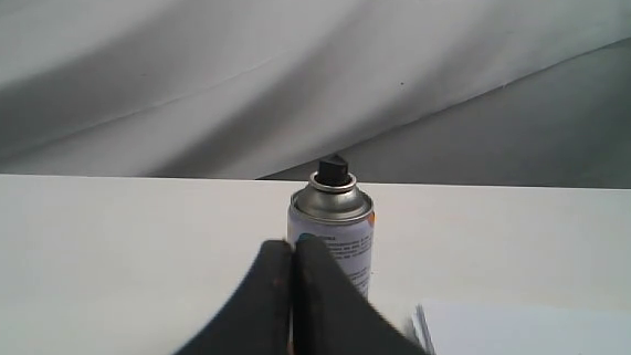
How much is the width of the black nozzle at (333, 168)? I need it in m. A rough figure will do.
0.02

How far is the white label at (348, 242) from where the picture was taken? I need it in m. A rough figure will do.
0.35

